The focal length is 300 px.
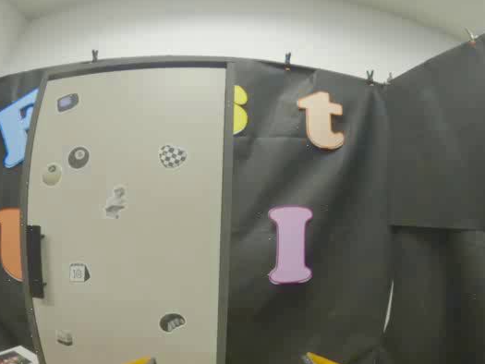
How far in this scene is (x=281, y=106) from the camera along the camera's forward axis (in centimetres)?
120.3

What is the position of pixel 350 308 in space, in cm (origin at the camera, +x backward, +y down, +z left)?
(-103.0, 54.9, -44.6)

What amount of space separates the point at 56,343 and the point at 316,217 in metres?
0.960

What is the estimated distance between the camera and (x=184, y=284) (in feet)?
1.529

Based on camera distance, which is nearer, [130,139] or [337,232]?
[130,139]

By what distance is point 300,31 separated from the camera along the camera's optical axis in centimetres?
135.4

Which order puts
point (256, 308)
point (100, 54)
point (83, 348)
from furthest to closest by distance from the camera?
point (100, 54) > point (256, 308) > point (83, 348)

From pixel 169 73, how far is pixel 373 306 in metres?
1.148

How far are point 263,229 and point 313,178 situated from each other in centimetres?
30.0

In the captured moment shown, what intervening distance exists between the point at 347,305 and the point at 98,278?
96.6cm

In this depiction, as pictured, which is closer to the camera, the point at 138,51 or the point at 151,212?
the point at 151,212

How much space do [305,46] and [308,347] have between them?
1572 millimetres

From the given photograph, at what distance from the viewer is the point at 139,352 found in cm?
43.5

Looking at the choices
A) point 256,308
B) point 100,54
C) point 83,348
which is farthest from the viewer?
point 100,54

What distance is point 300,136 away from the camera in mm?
1162

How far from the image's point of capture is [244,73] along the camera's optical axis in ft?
4.003

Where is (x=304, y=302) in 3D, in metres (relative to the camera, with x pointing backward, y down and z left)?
(-1.027, 0.507, -0.245)

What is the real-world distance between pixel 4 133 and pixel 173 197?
1055mm

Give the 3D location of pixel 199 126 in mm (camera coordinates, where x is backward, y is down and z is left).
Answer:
(-516, -115, 72)

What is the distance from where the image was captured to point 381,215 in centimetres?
110.4

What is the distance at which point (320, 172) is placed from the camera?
3.730 feet

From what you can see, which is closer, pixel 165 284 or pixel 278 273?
pixel 165 284

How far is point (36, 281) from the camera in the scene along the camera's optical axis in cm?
43.4
